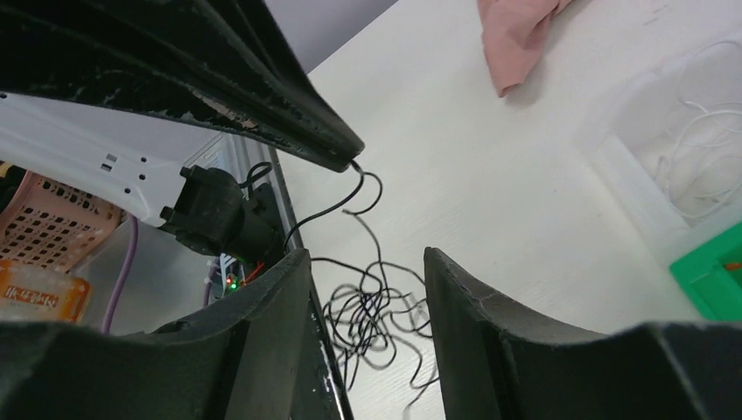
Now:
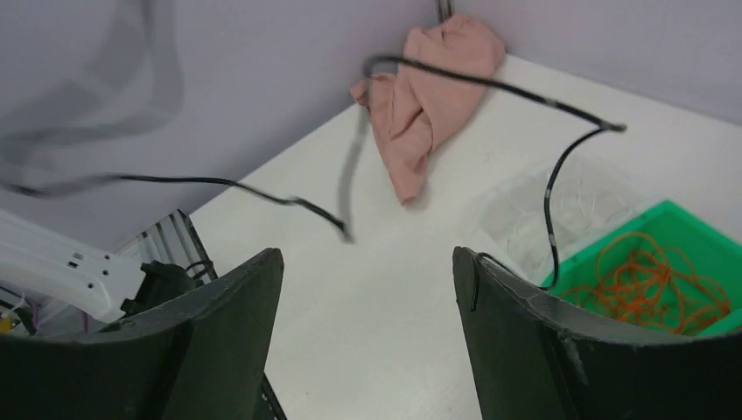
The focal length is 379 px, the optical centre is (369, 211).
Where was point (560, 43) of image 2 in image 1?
out of view
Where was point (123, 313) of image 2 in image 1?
[164, 221]
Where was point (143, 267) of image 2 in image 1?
[183, 172]
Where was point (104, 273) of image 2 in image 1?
[141, 177]
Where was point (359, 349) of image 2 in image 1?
[419, 282]
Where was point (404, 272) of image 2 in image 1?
[490, 191]
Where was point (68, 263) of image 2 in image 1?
[101, 165]
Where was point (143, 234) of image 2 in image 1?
hidden
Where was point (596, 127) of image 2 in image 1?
out of view
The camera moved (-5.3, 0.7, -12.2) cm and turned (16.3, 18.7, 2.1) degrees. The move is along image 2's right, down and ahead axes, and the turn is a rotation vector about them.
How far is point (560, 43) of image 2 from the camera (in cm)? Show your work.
In image 1: out of view, so can't triangulate
Depth ≈ 68.5 cm
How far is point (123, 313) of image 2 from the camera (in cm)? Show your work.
In image 1: (164, 221)
Lens distortion: small
Without the rotation = (164, 221) rotated by (-16.3, -18.7, -2.1) degrees = (-59, 368)
Parallax in x = -59 − 123 = -182 px
Pixels from centre = -59 − 369 = -428 px
Depth = (focal length × move right − pixels from centre × move ahead) ÷ parallax = (379 × (-5.3) − (-428) × (-12.2)) ÷ (-182) = (-2008.7 − 5221.6) ÷ (-182) = -7230.3 ÷ (-182) = 39.7 cm
